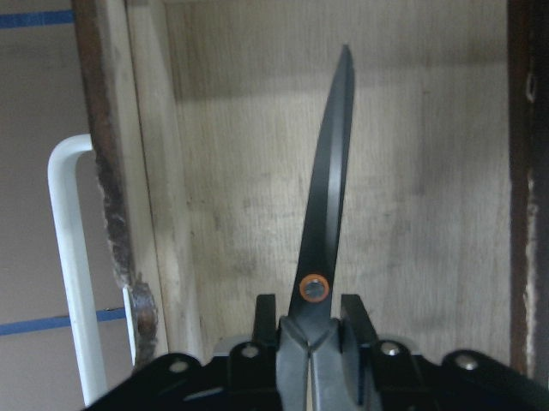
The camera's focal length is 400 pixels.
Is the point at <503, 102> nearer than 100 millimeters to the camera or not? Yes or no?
no
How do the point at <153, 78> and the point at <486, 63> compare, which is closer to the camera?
the point at <153, 78>
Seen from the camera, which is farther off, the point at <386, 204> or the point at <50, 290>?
the point at <50, 290>
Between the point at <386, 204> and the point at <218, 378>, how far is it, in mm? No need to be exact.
151 millimeters
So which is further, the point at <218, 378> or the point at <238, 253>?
the point at <238, 253>
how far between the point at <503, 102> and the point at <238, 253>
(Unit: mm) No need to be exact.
173 millimeters
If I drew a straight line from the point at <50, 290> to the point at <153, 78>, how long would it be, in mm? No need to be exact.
237 millimeters
